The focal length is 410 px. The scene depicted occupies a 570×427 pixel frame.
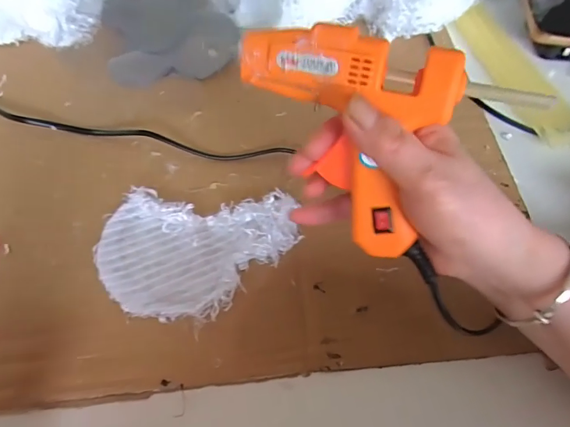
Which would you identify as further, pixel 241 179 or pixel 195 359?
pixel 241 179

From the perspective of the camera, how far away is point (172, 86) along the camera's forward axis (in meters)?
0.383

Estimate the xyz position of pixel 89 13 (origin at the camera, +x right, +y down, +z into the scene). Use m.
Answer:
(-0.198, -0.204, 0.431)

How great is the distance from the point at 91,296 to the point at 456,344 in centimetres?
23.7

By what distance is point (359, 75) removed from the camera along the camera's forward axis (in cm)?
20.2

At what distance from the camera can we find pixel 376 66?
19.9cm

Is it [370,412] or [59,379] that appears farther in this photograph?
[370,412]

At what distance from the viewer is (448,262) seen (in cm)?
22.5

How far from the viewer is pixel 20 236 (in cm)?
30.3

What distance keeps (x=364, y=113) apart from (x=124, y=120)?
0.803ft

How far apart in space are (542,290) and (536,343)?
48 mm

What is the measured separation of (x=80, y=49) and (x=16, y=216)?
0.619 feet

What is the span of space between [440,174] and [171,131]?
0.241 m

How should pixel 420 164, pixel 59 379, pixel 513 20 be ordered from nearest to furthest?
pixel 420 164 < pixel 59 379 < pixel 513 20

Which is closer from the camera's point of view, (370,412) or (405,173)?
(405,173)

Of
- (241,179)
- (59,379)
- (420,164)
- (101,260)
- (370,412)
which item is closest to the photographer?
(420,164)

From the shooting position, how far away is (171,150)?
346mm

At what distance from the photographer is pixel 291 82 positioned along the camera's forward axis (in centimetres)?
21.1

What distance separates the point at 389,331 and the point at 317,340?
0.160 feet

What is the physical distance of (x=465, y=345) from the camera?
25.7cm

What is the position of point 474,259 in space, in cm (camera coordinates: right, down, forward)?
(10.0, 2.4, 21.3)

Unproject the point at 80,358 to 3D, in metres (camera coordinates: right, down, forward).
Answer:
(-0.126, 0.089, 0.261)

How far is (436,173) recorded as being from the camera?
7.65 inches
